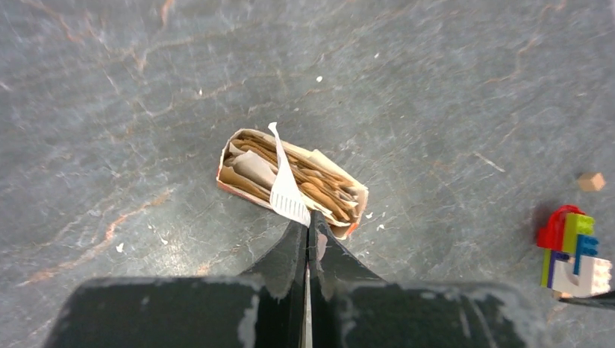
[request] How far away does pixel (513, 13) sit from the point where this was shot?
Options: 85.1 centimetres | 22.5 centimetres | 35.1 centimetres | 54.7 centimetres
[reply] 54.7 centimetres
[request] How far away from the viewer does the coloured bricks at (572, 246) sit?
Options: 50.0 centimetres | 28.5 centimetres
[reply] 50.0 centimetres
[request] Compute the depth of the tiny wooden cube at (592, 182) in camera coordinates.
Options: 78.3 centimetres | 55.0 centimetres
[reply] 55.0 centimetres
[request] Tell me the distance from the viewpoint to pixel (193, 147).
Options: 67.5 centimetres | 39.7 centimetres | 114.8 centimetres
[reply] 39.7 centimetres
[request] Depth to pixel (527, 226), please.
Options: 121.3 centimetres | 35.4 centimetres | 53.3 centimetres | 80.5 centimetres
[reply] 53.3 centimetres
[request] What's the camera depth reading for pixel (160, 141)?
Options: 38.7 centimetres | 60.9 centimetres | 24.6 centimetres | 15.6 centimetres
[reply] 38.7 centimetres
